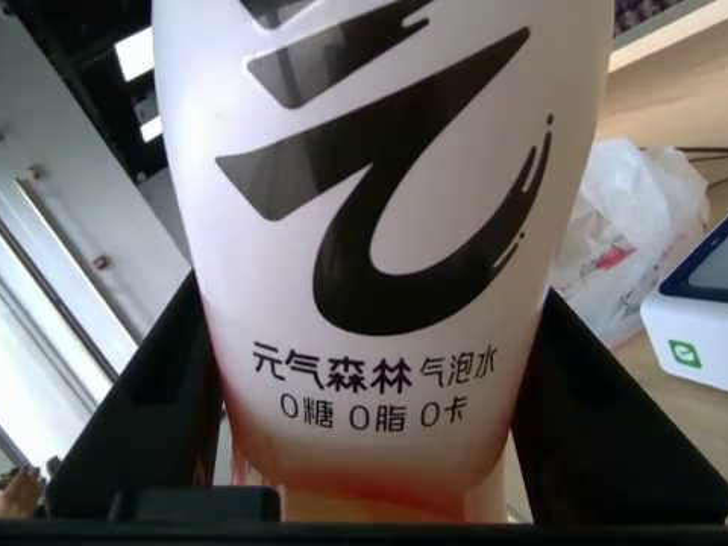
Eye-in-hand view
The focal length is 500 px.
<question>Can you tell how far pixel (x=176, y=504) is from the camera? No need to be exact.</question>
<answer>6 centimeters</answer>
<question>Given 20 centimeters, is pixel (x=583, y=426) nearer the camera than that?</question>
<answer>yes</answer>
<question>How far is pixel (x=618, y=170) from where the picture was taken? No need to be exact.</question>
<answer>52 centimeters</answer>
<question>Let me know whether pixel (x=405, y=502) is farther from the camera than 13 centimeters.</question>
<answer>no</answer>
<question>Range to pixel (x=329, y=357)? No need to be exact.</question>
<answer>7 centimeters</answer>
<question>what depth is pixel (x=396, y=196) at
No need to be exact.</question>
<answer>6 centimeters</answer>
